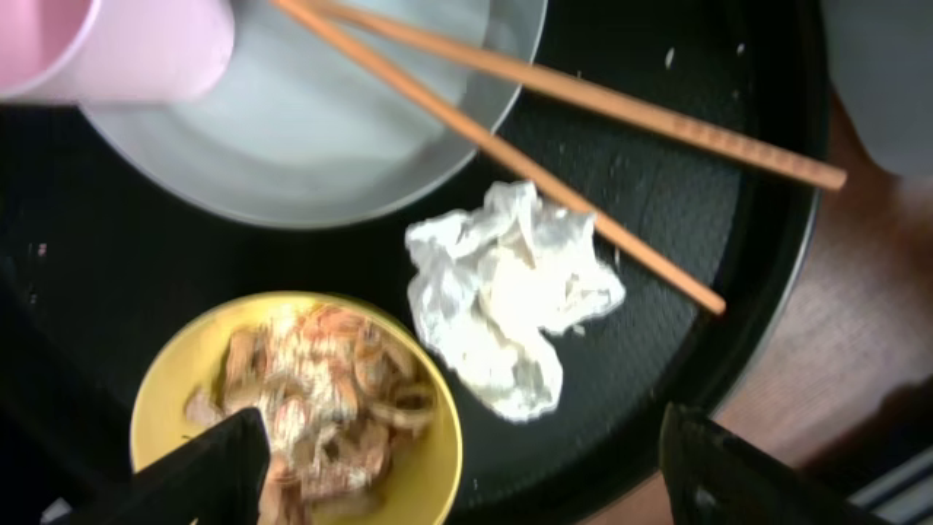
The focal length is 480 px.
[request] Figure out the distance from the fingertips to the tray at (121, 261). [millimeters] A rough figure will do.
[reply] 193
[request] Figure out the distance from the fingertips to the white tissue. [millimeters] A rough figure will do.
[reply] 87
[request] Figure out the distance from the fingertips to the small pink cup. [millimeters] A rough figure will do.
[reply] 126
